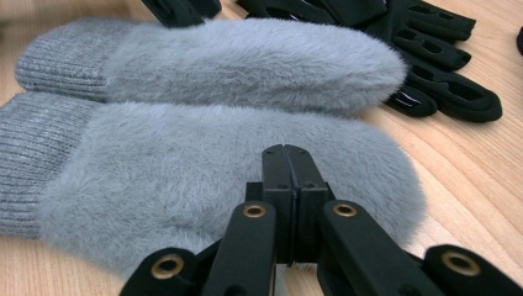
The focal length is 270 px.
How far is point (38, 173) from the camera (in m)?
0.123
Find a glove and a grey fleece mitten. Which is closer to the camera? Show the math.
Glove: at (420, 28), depth ≈ 18.7 cm
Grey fleece mitten: at (291, 65), depth ≈ 13.0 cm
Compare the depths: 13.0 < 18.7
Closer: grey fleece mitten
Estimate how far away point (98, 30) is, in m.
0.177
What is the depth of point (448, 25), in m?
0.182
